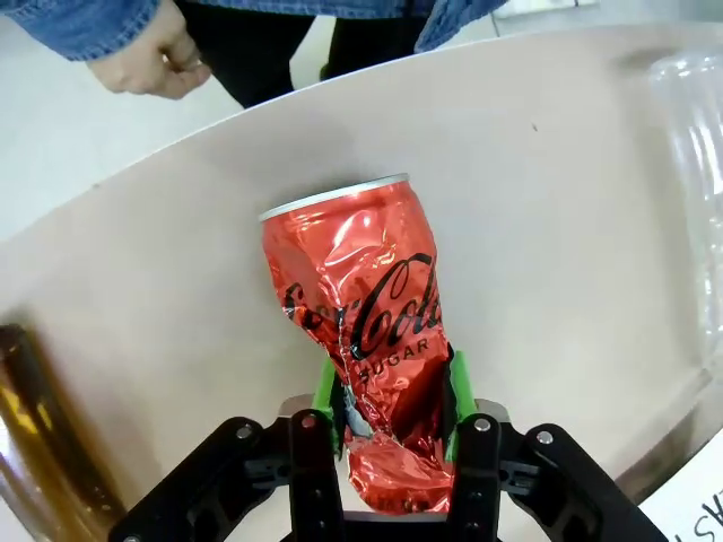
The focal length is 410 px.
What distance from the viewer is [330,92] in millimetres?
158

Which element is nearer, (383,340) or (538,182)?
(383,340)

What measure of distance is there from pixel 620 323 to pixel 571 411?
0.185 ft

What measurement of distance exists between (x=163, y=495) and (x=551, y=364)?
18.3 cm

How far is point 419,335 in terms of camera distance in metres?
0.13

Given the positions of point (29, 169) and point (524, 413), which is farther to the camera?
point (29, 169)

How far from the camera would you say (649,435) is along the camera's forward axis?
21.4 centimetres

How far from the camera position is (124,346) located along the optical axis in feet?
0.52

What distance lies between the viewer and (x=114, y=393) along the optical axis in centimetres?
16.1

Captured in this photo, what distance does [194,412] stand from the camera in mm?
168

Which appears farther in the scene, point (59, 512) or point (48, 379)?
point (48, 379)

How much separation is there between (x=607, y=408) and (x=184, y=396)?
22.8 centimetres

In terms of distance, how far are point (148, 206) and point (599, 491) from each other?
0.18 meters

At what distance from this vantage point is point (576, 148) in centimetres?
17.8

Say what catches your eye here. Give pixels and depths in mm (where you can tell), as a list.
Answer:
- red can (358, 300): 121 mm
- counter (541, 226): 180 mm
- brown bottle (34, 452): 127 mm
- person (147, 55)
- clear plastic bottle (690, 147)

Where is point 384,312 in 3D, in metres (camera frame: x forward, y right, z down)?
(0.124, 0.007, 0.011)

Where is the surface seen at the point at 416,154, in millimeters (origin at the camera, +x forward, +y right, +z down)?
(167, 23, -52)

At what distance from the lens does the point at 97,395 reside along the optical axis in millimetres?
160
